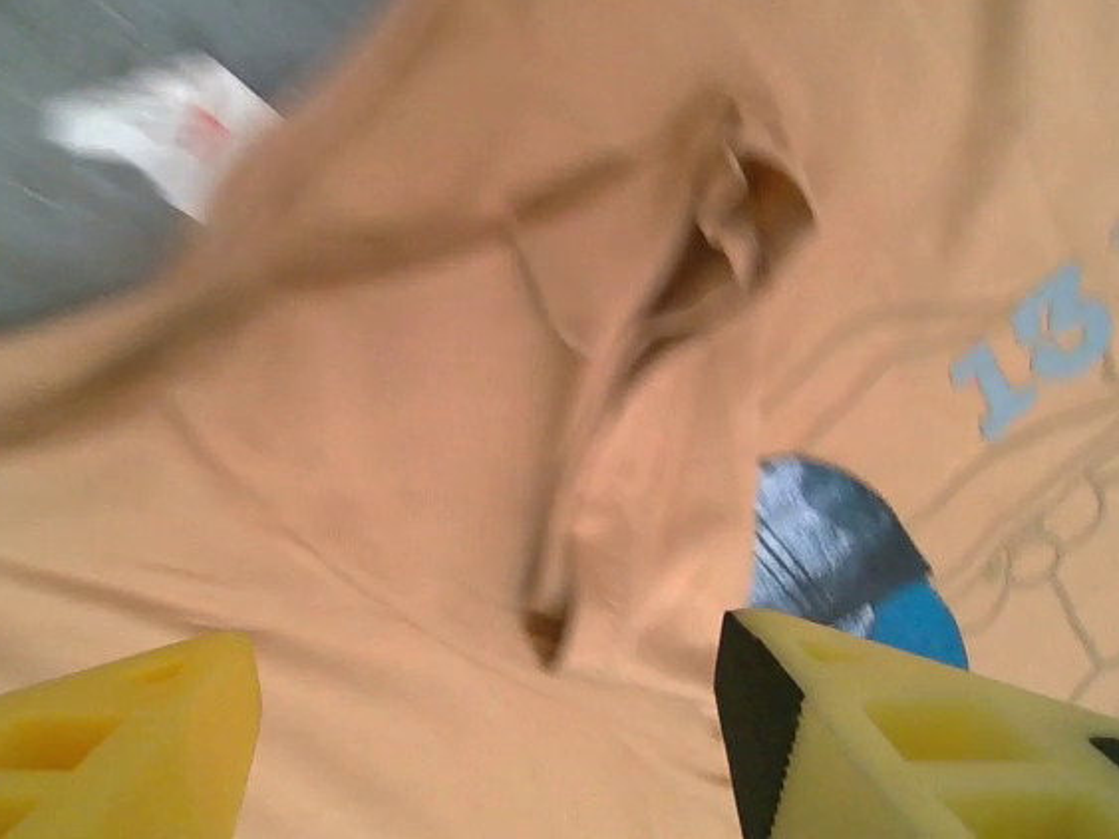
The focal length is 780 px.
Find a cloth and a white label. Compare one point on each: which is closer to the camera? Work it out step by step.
Cloth: at (698, 181), depth ≈ 17.4 cm
White label: at (177, 122), depth ≈ 15.2 cm
Comparison: 15.2 < 17.4
Answer: white label
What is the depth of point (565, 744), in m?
0.206
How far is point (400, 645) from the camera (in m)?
0.189
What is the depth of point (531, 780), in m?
0.207
